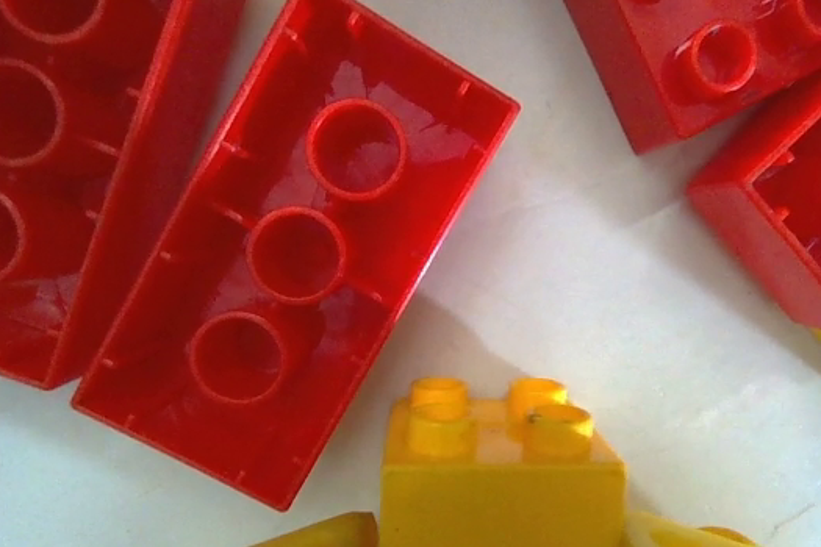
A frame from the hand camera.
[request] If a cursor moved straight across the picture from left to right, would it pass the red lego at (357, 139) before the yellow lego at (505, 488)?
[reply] yes
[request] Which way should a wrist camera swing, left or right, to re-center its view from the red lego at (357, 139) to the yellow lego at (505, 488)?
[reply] right
